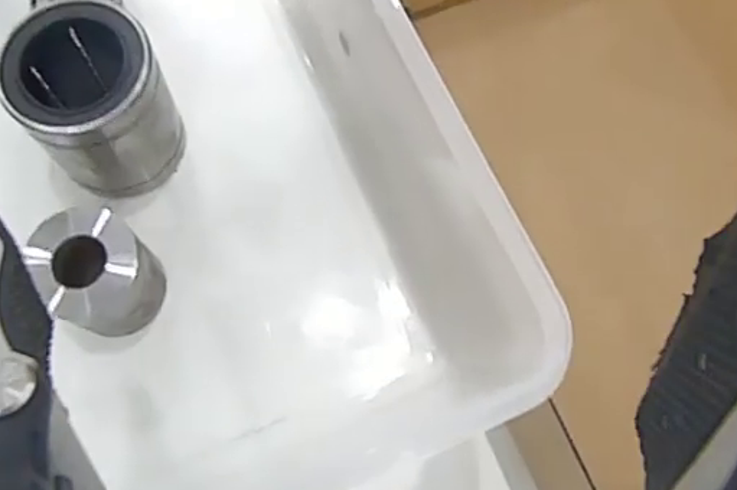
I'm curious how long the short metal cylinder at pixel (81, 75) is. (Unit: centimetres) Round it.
8
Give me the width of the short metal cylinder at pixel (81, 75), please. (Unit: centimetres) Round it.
5
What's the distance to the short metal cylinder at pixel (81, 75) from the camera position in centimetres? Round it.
25
